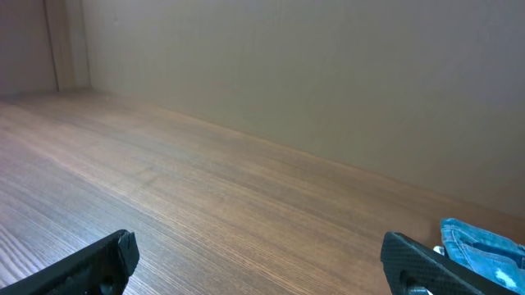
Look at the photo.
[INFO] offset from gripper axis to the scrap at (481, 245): 30 cm right, 20 cm down.
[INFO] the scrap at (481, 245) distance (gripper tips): 41 cm.
